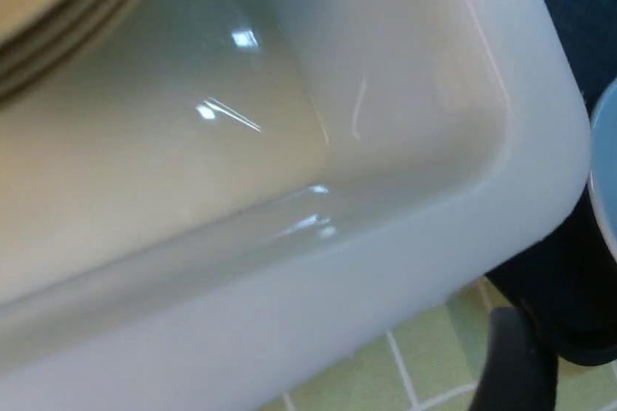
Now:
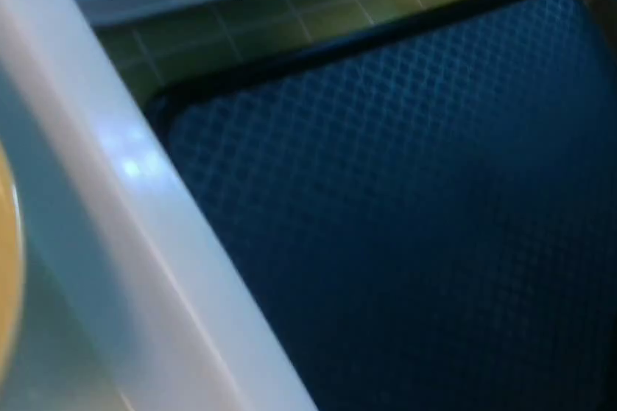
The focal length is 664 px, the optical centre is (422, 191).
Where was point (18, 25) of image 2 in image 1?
out of view
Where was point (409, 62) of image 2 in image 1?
out of view
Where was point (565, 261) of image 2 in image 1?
out of view
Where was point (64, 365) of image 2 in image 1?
[225, 10]
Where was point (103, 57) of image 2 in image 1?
out of view
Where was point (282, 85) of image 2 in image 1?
out of view
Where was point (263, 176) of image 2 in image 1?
out of view
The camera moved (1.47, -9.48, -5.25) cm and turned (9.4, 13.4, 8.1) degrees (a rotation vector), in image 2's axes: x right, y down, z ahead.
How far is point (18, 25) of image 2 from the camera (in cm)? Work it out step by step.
In image 1: out of view, so can't triangulate
Depth ≈ 20.8 cm
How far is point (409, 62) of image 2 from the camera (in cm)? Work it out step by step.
In image 1: out of view, so can't triangulate
Depth ≈ 44.5 cm
